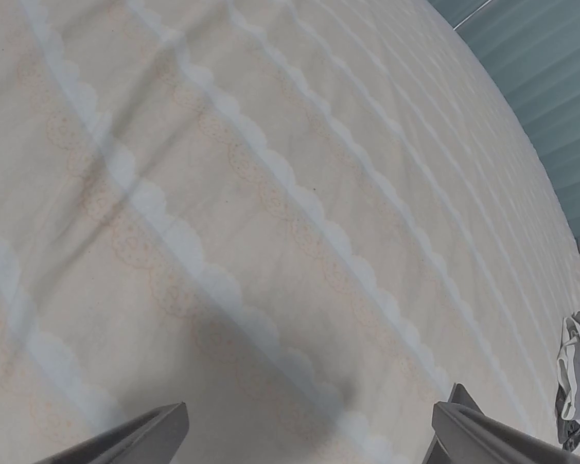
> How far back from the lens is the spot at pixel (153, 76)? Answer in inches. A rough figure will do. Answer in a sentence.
In this image, the depth of the spot at pixel (153, 76) is roughly 6 in.
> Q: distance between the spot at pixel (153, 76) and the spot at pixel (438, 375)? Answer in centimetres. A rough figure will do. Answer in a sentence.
The spot at pixel (153, 76) and the spot at pixel (438, 375) sit about 29 cm from each other.
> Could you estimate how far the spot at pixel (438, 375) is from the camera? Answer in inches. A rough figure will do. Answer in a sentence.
The spot at pixel (438, 375) appears at a camera distance of 7 in.
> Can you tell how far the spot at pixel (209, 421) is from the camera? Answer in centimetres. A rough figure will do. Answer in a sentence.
The depth of the spot at pixel (209, 421) is 10 cm.
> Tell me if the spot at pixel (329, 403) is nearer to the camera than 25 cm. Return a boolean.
True
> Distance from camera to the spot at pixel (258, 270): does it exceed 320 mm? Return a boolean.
False
